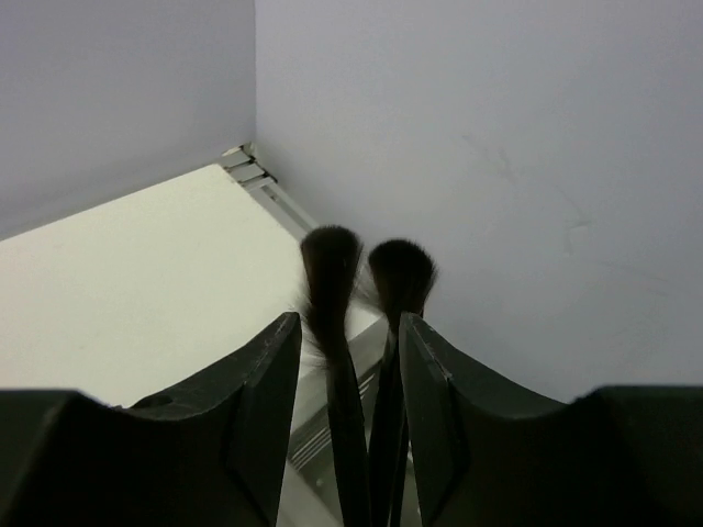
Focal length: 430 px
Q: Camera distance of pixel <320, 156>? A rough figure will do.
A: Around 0.44 meters.
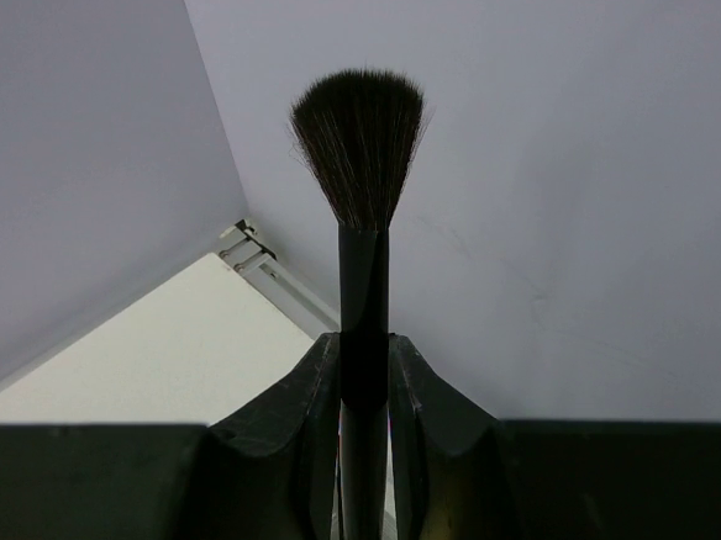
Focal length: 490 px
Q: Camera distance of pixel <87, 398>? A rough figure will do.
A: Around 0.43 meters.
